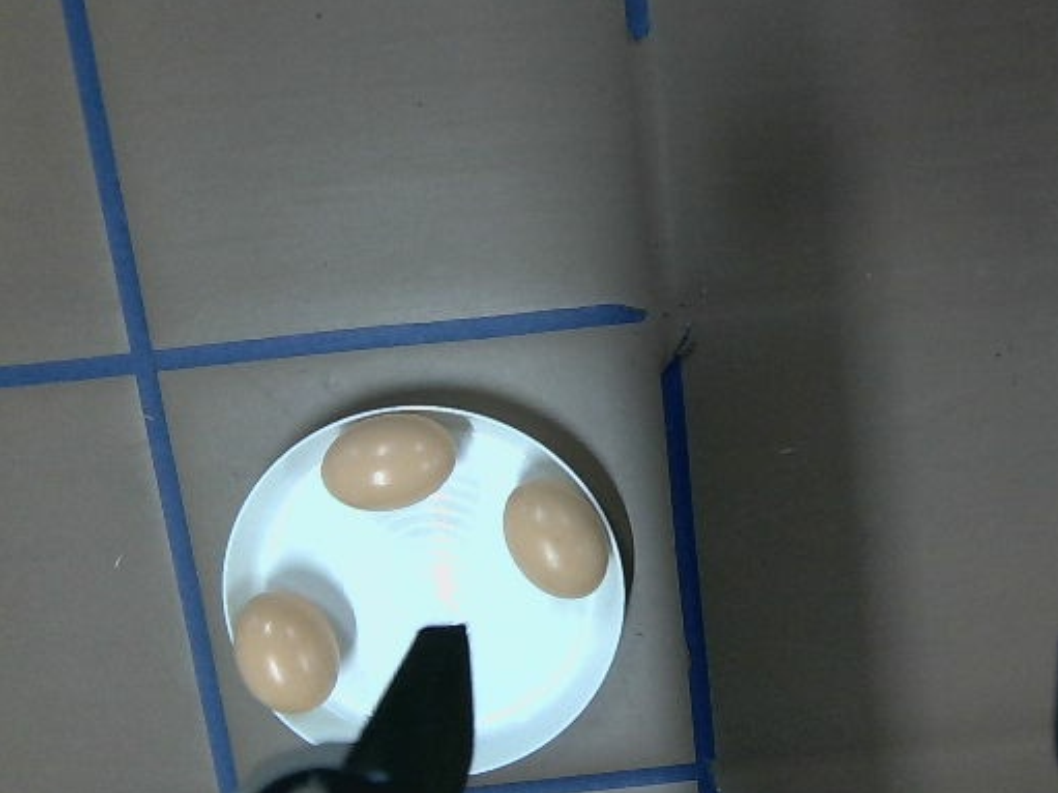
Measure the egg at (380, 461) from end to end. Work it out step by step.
Real size: about 5.6 cm
Endpoints: (324, 461), (454, 461)
Size in pixels = 454 - 324 = 130 px
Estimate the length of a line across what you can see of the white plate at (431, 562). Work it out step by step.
Real size: about 18.2 cm
Endpoints: (229, 548), (622, 618)
Size in pixels = sqrt((622 - 229)^2 + (618 - 548)^2) = 399 px
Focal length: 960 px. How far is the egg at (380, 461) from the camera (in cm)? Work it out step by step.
Depth = focal length * real size / size in pixels = 960 * 5.6 / 130 = 41.4 cm
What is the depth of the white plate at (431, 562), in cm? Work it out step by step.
Depth = focal length * real size / size in pixels = 960 * 18.2 / 399 = 43.8 cm
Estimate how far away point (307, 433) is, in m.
0.440
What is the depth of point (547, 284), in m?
0.430
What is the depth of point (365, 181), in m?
0.420
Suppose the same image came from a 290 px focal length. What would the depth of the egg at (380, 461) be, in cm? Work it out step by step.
Depth = focal length * real size / size in pixels = 290 * 5.6 / 130 = 12.5 cm
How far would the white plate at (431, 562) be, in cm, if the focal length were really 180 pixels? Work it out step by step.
Depth = focal length * real size / size in pixels = 180 * 18.2 / 399 = 8.2 cm
